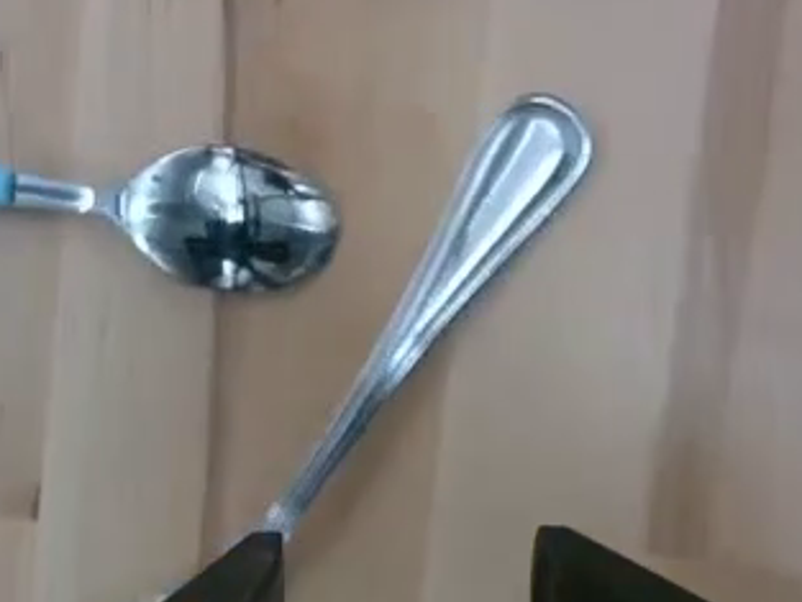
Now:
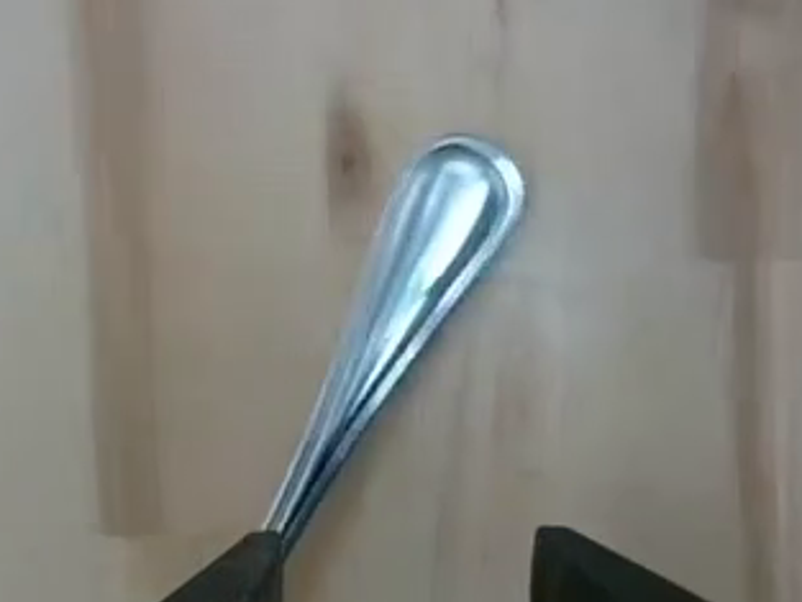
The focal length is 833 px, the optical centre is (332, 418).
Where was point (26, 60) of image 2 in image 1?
[653, 121]
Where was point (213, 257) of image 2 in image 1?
[799, 321]
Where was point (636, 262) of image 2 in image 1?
out of view
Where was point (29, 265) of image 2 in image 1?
[622, 304]
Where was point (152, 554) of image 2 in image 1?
[689, 579]
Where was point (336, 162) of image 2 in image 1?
out of view
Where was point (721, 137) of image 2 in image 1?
out of view
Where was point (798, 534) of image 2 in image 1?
out of view
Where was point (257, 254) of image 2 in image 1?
out of view
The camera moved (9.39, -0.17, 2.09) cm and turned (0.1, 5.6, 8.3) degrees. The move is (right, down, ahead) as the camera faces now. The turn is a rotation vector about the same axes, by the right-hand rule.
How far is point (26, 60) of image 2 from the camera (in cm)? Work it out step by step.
Match in image 1: (653, 121)
Lens distortion: small
With the camera's turn undone = (653, 121) rotated by (-0.1, -5.6, -8.3) degrees = (519, 95)
Parallax in x = 519 − 26 = 493 px
Pixels from centre = 519 − 332 = 187 px
Depth = (focal length × move right − pixels from centre × move ahead) ÷ parallax = (833 × 9.39 − 187 × 2.09) ÷ 493 = (7821.87 − 390.83) ÷ 493 = 7431.04 ÷ 493 = 15.1 cm
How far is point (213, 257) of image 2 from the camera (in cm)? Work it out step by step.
Match in image 1: (799, 321)
Lens distortion: small
With the camera's turn undone = (799, 321) rotated by (-0.1, -5.6, -8.3) degrees = (680, 269)
Parallax in x = 680 − 213 = 467 px
Pixels from centre = 680 − 332 = 348 px
Depth = (focal length × move right − pixels from centre × move ahead) ÷ parallax = (833 × 9.39 − 348 × 2.09) ÷ 467 = (7821.87 − 727.32) ÷ 467 = 7094.55 ÷ 467 = 15.2 cm
